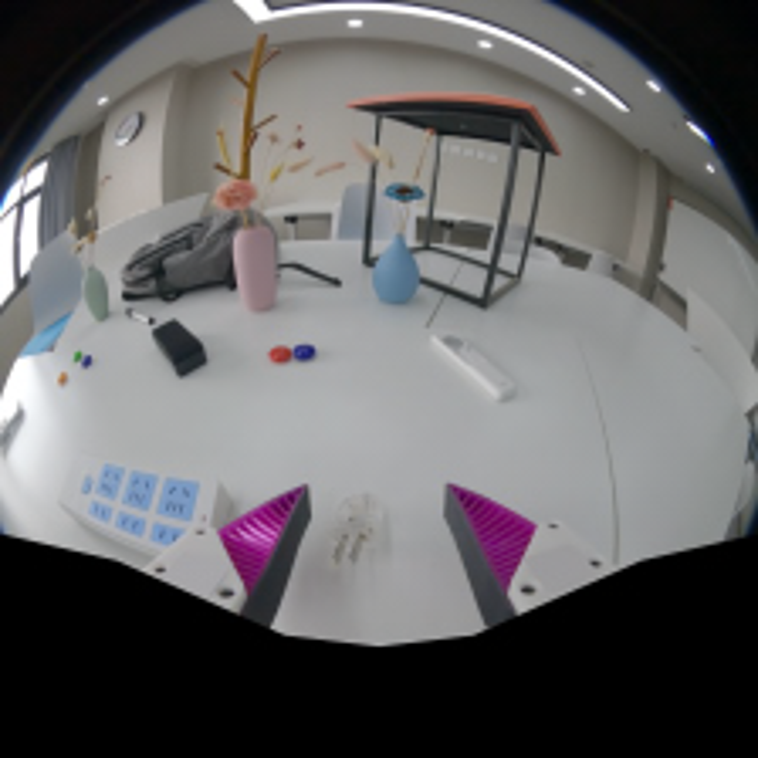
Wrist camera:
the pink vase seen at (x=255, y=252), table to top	14.3 centimeters
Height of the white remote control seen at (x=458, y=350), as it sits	1.6 centimeters
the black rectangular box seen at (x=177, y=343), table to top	3.6 centimeters
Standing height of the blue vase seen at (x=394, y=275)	11.4 centimeters
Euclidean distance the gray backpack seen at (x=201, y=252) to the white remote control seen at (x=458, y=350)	57.6 centimeters
